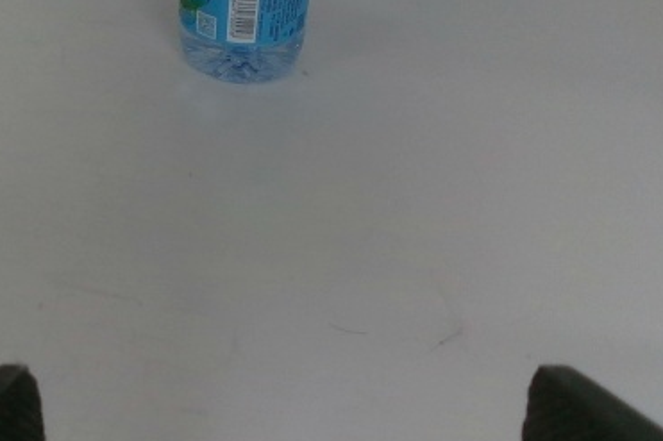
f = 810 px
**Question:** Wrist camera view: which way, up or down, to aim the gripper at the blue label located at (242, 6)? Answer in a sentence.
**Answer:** Go up.

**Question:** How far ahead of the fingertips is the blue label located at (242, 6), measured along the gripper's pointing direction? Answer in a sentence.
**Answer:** That'd be 27.9 centimeters.

